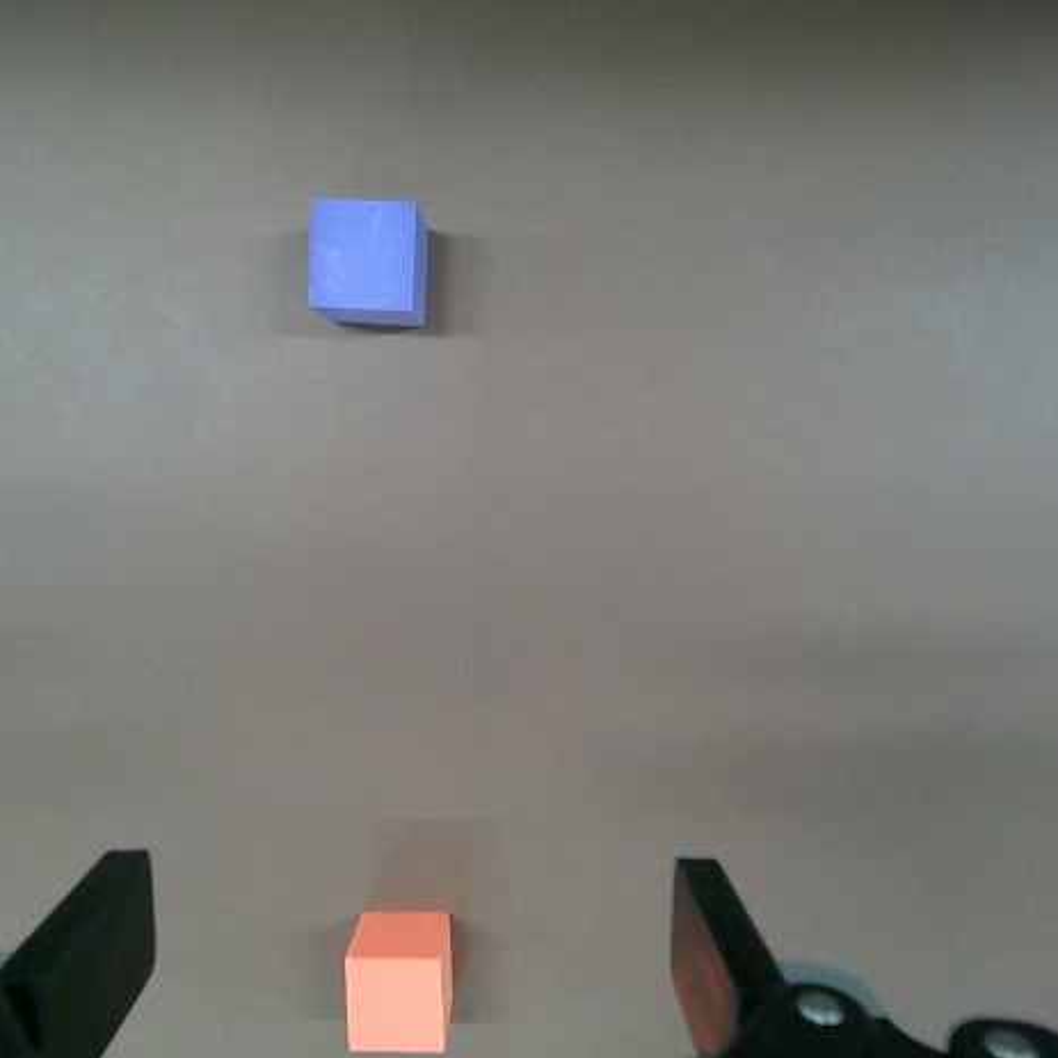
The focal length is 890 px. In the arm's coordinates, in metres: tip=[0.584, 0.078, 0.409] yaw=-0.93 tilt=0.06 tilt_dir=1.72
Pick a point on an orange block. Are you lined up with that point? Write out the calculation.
Orange block: pixel (398, 981)
Going straight down, the gripper lands at: (492, 590)
Gap right in the image ≈ -0.060 m
Gap up in the image ≈ -0.239 m
Image right, in the arm's axes = (cos(yaw), sin(yaw)) = (cos(-0.93), sin(-0.93)) = (0.598, -0.802)
Image up, in the arm's axes = (-sin(yaw), cos(yaw)) = (0.802, 0.598)
Move = gap right × image right + gap up × image up = -0.060 × (0.598, -0.802) + (-0.239) × (0.802, 0.598) = (-0.228, -0.095) m
Goal = tip + move = (0.584, 0.078) + (-0.228, -0.095) = (0.356, -0.017) m
Distance to move = √((-0.228)² + (-0.095)²) = 0.247 m
Lined up (within 0.02 m)? 0.247 ≥ 0.02, so no
